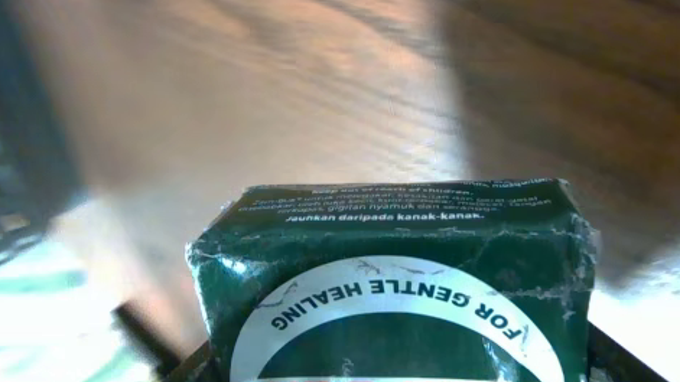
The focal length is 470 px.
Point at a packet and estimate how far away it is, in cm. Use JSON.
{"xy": [396, 293], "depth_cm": 7.0}
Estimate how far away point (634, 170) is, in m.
0.094
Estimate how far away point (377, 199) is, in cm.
8.1
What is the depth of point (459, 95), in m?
0.112
